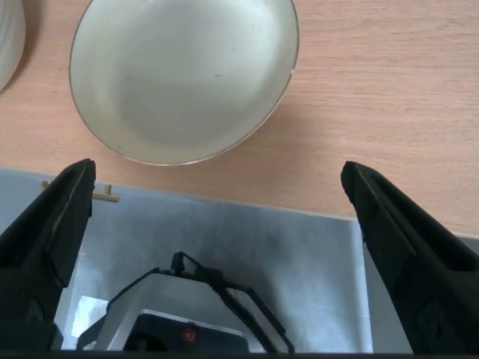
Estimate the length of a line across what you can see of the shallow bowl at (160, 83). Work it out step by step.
Real size ≈ 14.3 cm
Edge pixels: (70, 83), (288, 83)
Size in pixels = 288 - 70 = 218 px
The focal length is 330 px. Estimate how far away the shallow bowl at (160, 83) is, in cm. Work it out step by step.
Distance = focal length × real size / size in pixels = 330 × 14.3 / 218 = 21.6 cm
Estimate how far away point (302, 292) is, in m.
0.881
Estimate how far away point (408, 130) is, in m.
0.191
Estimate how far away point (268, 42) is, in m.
0.209
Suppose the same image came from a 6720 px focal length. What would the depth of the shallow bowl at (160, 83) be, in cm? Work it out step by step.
Distance = focal length × real size / size in pixels = 6720 × 14.3 / 218 = 440.8 cm
